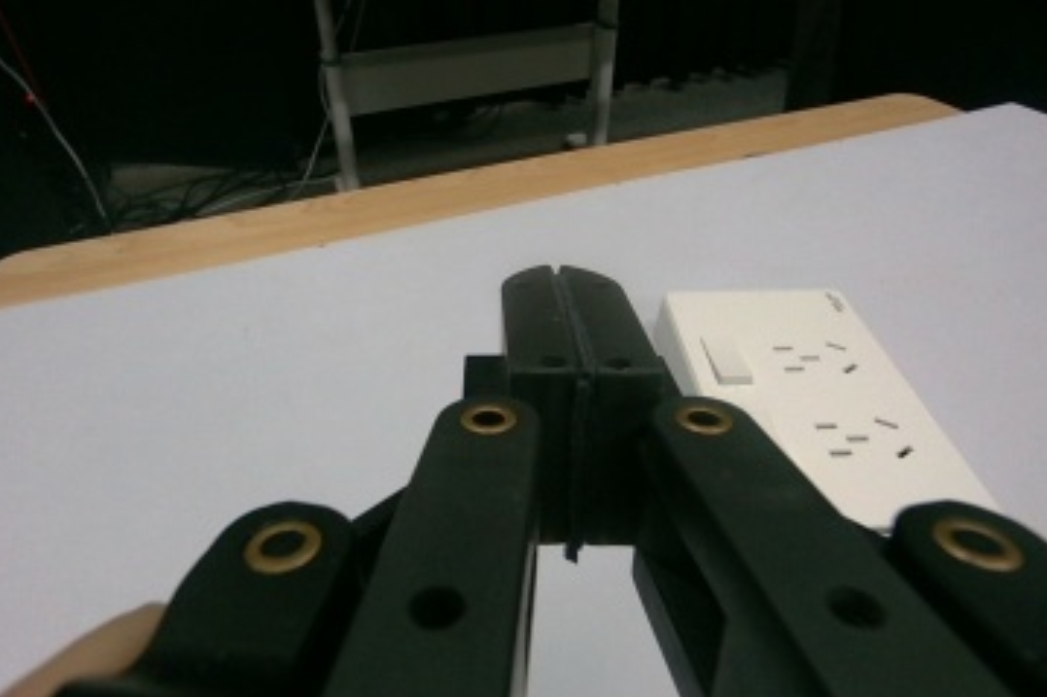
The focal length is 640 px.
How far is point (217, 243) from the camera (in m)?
0.42
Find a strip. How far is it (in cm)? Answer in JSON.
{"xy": [826, 400], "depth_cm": 25.2}
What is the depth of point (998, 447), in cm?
26.3
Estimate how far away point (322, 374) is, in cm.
30.0
